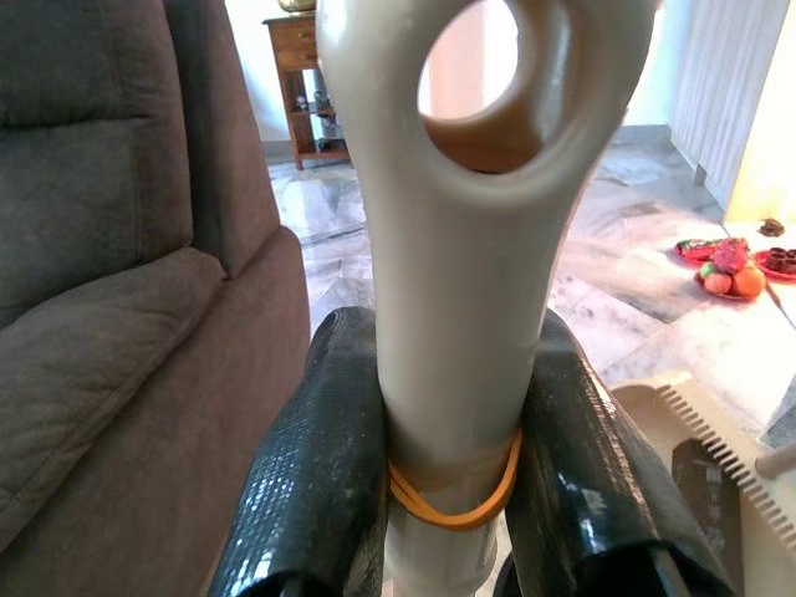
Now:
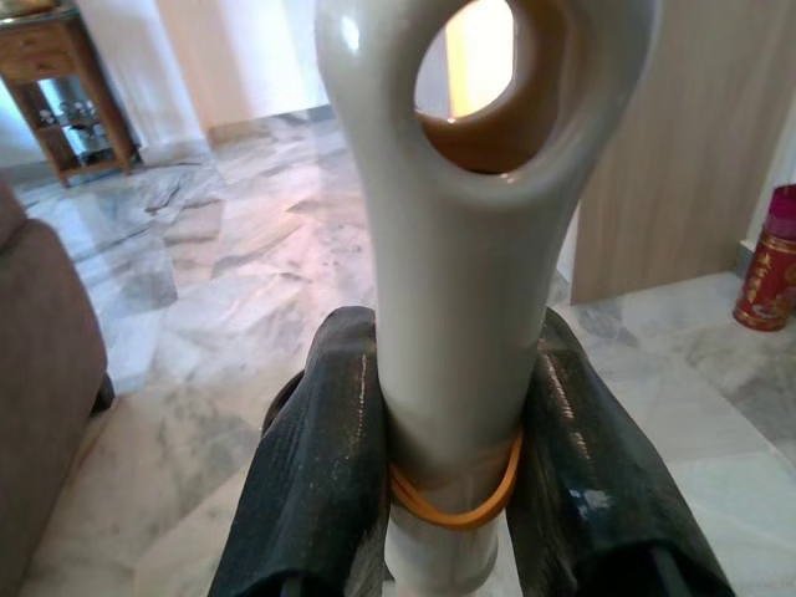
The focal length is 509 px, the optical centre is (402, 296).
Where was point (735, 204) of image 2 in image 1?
out of view
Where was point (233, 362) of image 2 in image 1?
hidden
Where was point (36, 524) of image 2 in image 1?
[211, 560]
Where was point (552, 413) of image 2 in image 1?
on the gripper
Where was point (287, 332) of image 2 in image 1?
hidden
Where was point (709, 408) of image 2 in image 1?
out of view
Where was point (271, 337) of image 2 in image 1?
hidden
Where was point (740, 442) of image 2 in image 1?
out of view
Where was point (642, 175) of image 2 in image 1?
out of view
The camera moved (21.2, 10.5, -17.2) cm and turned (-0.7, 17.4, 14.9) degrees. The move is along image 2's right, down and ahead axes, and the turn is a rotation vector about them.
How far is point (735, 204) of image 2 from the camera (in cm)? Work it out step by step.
Same point in image 1: out of view, so can't triangulate
Depth ≈ 116.5 cm
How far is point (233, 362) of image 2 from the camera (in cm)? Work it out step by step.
Same point in image 1: hidden, so can't triangulate
Depth ≈ 125.1 cm
